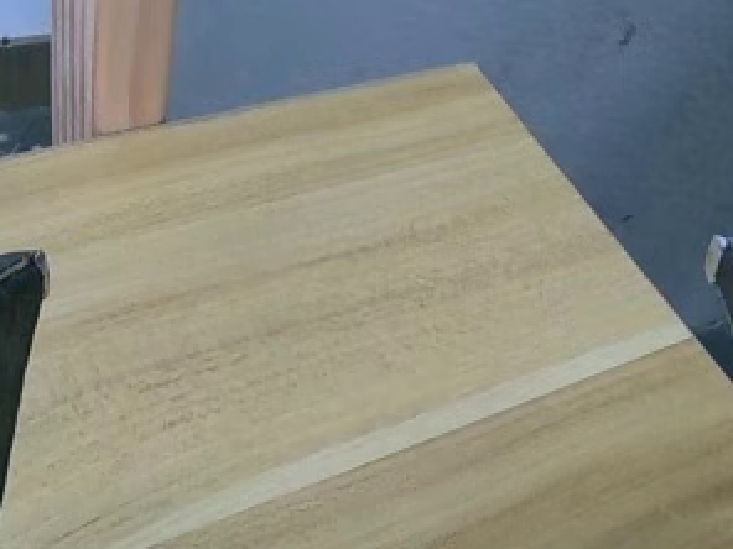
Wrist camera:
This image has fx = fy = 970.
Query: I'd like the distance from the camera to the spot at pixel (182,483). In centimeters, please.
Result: 19.6 centimetres
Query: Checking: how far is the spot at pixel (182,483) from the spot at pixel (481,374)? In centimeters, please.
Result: 7.4 centimetres
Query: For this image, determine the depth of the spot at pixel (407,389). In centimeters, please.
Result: 22.2 centimetres
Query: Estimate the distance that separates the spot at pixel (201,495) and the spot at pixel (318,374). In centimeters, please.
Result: 3.9 centimetres
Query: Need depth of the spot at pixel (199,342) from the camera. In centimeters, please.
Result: 21.8 centimetres
